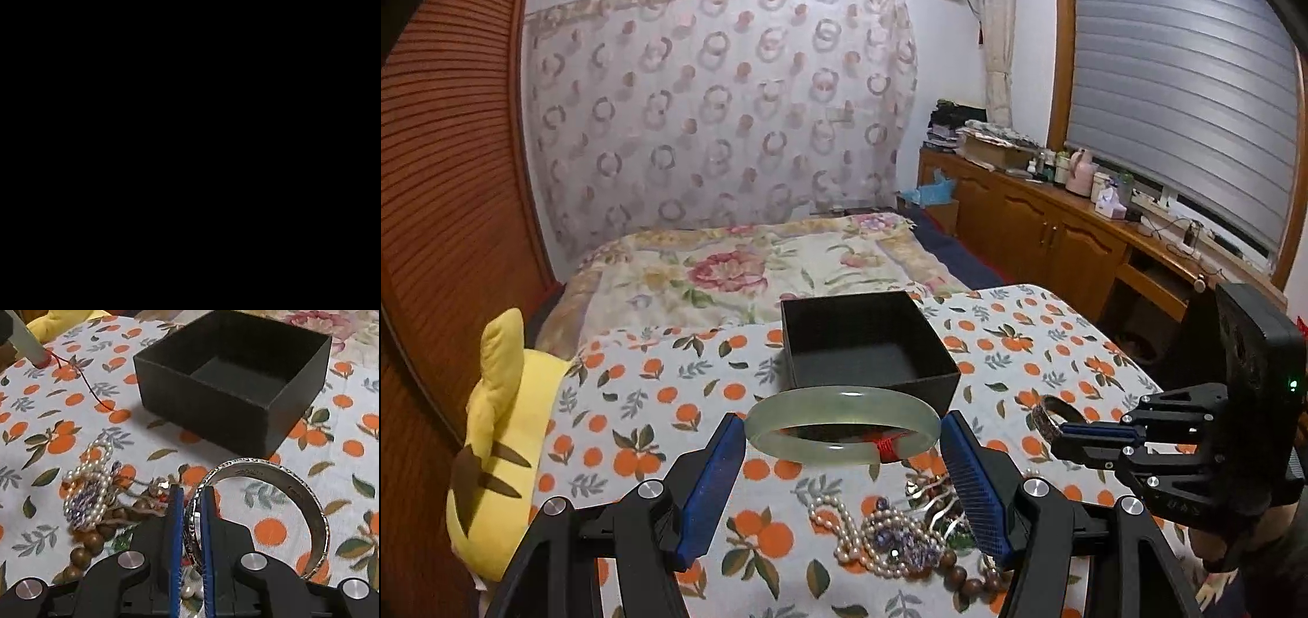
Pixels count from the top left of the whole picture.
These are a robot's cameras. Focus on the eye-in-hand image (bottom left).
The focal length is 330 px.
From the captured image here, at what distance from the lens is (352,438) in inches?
9.85

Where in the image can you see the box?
(235, 370)

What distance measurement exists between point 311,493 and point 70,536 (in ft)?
0.533

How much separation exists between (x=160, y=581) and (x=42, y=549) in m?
0.163

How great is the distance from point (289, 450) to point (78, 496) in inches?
6.49

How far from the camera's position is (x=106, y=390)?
33.2cm

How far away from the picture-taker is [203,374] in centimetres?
33.2

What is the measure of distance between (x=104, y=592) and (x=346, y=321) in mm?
1216

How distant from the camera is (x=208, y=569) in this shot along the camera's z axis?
0.084 metres

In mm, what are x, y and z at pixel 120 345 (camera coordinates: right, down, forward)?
(-91, -152, 401)

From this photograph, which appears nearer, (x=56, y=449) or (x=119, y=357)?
(x=56, y=449)

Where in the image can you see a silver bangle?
(277,498)

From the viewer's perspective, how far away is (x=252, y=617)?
2.83 inches

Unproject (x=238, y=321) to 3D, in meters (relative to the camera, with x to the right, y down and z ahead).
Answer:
(0.050, -0.144, 0.309)

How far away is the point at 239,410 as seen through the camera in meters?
0.220

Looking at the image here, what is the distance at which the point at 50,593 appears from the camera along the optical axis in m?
0.075

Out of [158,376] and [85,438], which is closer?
[158,376]

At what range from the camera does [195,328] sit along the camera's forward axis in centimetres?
30.5

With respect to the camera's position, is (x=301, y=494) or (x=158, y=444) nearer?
(x=301, y=494)
